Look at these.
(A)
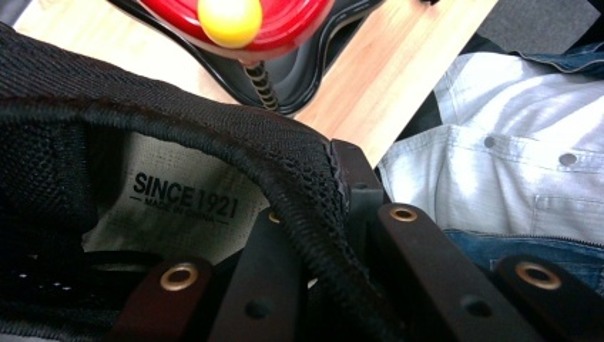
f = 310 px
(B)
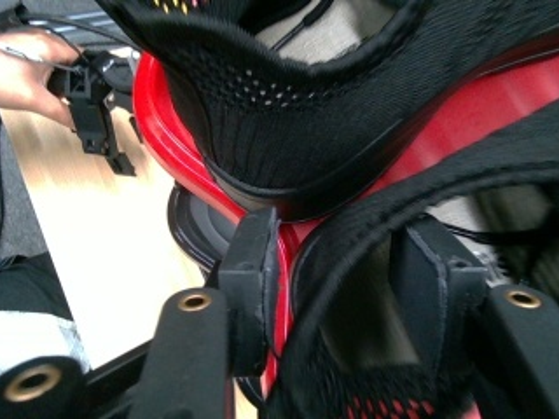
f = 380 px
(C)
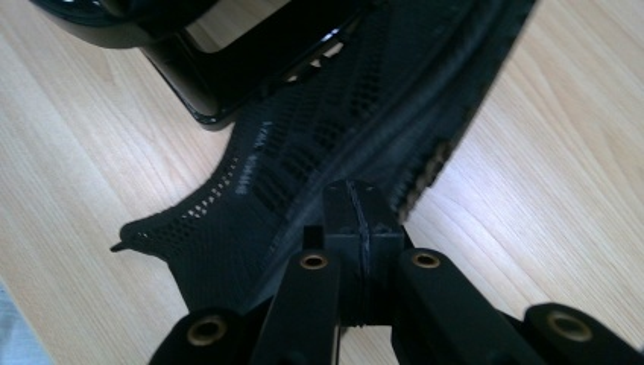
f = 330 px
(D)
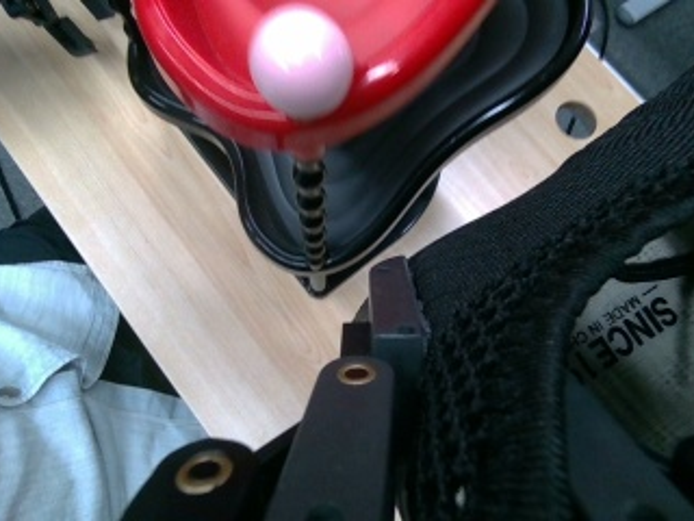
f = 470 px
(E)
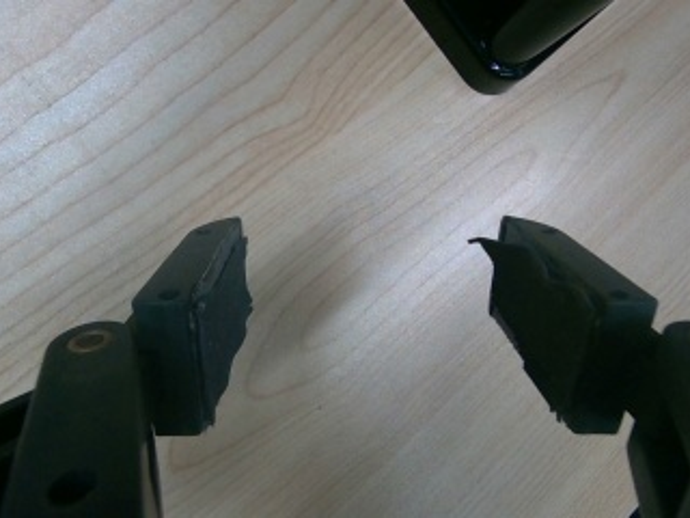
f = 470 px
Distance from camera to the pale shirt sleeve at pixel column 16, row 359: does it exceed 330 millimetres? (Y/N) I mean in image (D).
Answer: Y
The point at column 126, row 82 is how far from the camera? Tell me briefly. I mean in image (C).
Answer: Roughly 219 millimetres from the viewpoint.
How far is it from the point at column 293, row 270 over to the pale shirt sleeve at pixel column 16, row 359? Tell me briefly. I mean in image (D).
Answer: It's about 275 millimetres.
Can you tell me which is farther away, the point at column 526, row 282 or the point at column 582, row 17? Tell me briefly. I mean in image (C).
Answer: My answer is the point at column 582, row 17.
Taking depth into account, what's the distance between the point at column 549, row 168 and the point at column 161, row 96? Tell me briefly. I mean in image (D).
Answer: About 397 millimetres, straight-line.
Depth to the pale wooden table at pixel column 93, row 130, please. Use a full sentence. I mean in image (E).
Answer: The pale wooden table at pixel column 93, row 130 sits about 132 millimetres away.
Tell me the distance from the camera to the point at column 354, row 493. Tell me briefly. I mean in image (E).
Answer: Maybe 147 millimetres.
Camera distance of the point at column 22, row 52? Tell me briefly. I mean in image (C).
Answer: About 222 millimetres.
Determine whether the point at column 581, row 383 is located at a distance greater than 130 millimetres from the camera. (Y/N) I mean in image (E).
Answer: N
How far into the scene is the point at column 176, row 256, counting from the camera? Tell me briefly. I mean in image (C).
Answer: It's 193 millimetres away.
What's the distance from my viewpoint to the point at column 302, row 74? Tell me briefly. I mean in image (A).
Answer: That's 386 millimetres.
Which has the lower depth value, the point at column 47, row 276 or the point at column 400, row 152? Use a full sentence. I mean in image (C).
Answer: The point at column 400, row 152 is closer to the camera.
